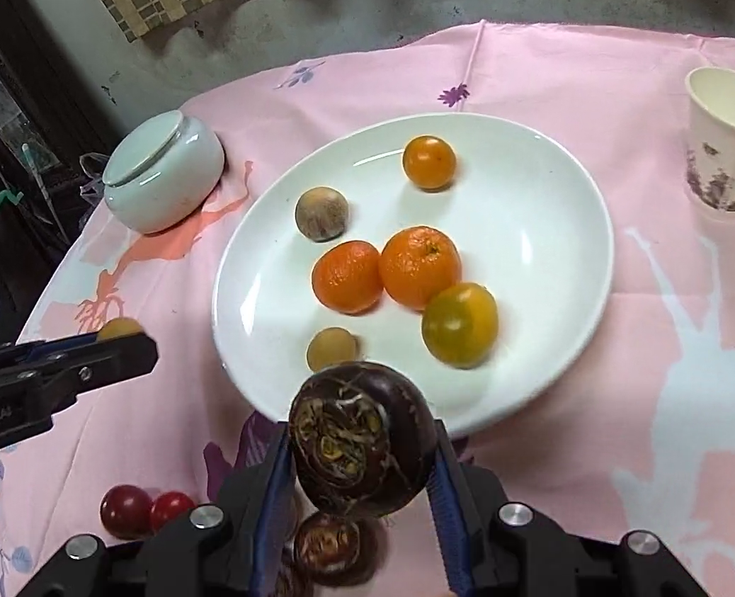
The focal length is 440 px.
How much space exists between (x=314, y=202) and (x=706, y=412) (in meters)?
0.280

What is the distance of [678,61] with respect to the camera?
0.295 metres

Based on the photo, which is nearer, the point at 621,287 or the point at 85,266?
the point at 621,287

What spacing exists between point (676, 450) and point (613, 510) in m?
0.044

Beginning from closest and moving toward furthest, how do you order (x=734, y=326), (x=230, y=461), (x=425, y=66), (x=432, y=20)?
(x=734, y=326) → (x=230, y=461) → (x=425, y=66) → (x=432, y=20)

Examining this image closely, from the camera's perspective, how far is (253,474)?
0.093m

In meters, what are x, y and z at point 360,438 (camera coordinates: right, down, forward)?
(-0.002, 0.033, 0.099)

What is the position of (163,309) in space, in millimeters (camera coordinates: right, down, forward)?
(-176, 8, 347)

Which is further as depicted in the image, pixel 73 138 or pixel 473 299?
pixel 73 138

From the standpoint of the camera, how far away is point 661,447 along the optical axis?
16.9cm

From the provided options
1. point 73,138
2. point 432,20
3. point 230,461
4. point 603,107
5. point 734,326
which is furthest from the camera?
point 73,138

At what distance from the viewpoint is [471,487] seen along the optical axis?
0.089 meters

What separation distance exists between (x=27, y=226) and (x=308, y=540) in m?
1.894

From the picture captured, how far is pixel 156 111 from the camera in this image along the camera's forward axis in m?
1.215

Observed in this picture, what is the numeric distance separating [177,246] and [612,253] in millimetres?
365

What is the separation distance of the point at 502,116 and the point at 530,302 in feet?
0.592

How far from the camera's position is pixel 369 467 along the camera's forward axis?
0.321 ft

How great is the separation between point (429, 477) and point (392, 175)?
265 millimetres

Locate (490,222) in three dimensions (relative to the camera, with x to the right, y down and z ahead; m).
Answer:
(0.081, -0.051, 0.279)

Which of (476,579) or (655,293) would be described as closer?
(476,579)

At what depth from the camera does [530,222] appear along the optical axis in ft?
0.869

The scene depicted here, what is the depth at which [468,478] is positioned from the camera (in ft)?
0.301

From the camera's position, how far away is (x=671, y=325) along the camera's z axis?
0.652 ft
